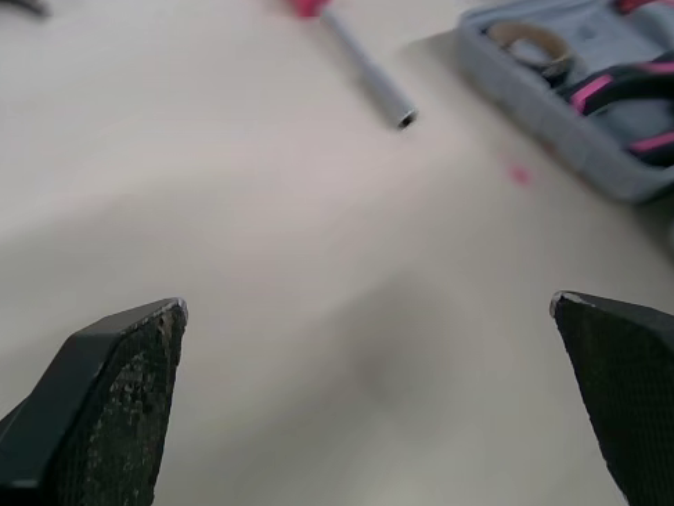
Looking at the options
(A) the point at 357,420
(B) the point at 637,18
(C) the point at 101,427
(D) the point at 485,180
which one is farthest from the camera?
(B) the point at 637,18

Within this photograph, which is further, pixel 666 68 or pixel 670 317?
pixel 666 68

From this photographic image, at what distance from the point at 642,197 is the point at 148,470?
0.663ft

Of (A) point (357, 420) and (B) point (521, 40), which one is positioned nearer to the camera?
(A) point (357, 420)

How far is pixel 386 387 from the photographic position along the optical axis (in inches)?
6.16

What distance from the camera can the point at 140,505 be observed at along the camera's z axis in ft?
0.247

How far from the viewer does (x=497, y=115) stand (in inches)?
9.76

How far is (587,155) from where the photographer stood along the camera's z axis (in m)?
0.215

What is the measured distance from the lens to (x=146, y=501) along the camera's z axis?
78 mm

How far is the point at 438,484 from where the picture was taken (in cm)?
14.3

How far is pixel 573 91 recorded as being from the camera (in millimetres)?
233

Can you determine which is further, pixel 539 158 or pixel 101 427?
pixel 539 158

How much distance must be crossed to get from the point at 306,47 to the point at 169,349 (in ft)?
0.643

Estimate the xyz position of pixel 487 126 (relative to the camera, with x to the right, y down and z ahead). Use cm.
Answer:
(6.6, -5.5, 24.2)

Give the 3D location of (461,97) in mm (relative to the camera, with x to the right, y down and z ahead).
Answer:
(57, -71, 252)

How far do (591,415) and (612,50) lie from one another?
249 millimetres

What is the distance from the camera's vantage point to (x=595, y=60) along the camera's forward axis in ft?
0.891

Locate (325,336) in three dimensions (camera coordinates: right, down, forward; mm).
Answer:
(-3, 25, 163)

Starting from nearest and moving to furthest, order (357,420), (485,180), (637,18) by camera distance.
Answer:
(357,420) → (485,180) → (637,18)

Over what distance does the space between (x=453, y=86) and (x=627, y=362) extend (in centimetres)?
19.9

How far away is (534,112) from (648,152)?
46 millimetres

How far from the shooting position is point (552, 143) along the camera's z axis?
0.228 m
